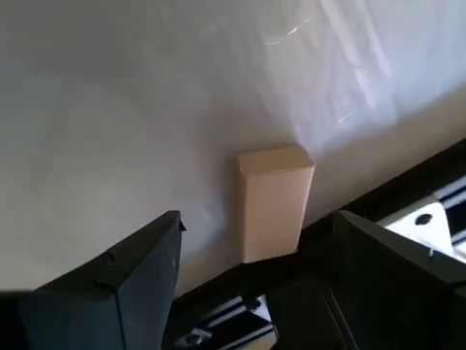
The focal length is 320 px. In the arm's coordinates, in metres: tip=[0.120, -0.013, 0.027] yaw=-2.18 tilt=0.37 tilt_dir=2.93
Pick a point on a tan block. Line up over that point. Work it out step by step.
Tan block: at (277, 169)
Where the gripper would land: (241, 182)
Offset right in the image ~ 0.015 m
Offset up in the image ~ 0.005 m
Image right, in the arm's axes = (cos(yaw), sin(yaw)) = (cos(-2.18), sin(-2.18)) = (-0.572, -0.820)
Image up, in the arm's axes = (-sin(yaw), cos(yaw)) = (0.820, -0.572)
Move = offset right * image right + offset up * image up = 0.015 * (-0.572, -0.820) + 0.005 * (0.820, -0.572) = (-0.004, -0.015) m
Goal = tip + move = (0.120, -0.013) + (-0.004, -0.015) = (0.116, -0.028) m
Distance to move = sqrt((-0.004)**2 + (-0.015)**2) = 0.016 m
Lined up already (within 0.02 m)? 0.016 < 0.02, so yes
